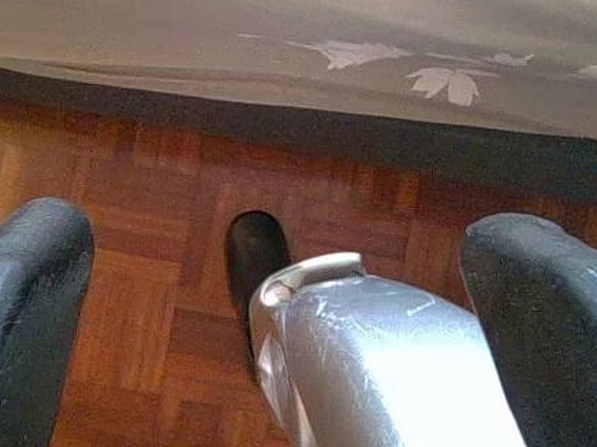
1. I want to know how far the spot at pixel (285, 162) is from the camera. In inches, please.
26.7
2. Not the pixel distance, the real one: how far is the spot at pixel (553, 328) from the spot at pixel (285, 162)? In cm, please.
60.6
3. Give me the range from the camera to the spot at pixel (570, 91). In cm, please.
33.7
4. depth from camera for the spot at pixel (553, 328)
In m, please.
0.080
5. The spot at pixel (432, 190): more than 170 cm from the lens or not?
No
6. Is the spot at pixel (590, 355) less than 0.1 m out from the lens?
Yes
